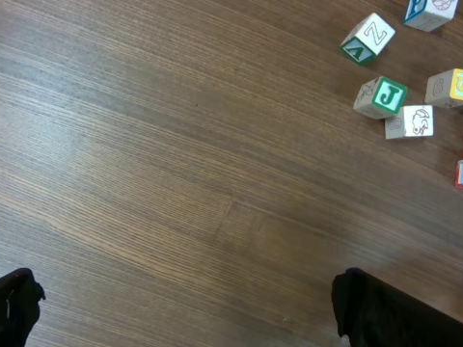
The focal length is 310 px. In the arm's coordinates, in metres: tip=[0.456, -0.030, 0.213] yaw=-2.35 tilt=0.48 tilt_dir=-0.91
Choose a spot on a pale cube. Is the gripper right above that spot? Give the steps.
Pale cube: pixel (370, 35)
Where the gripper would land: (173, 210)
Offset right in the picture: about 0.190 m
Offset up in the picture: about 0.176 m
Picture right, in the arm's axes = (cos(yaw), sin(yaw)) = (cos(-2.35), sin(-2.35)) = (-0.703, -0.711)
Picture up, in the arm's axes = (-sin(yaw), cos(yaw)) = (0.711, -0.703)
Move = offset right * picture right + offset up * picture up = 0.190 * (-0.703, -0.711) + 0.176 * (0.711, -0.703) = (-0.008, -0.259) m
Goal = tip + move = (0.456, -0.030) + (-0.008, -0.259) = (0.448, -0.289) m
Distance to move = sqrt((-0.008)^2 + (-0.259)^2) = 0.259 m
Lined up (within 0.02 m)? 0.259 >= 0.02, so no
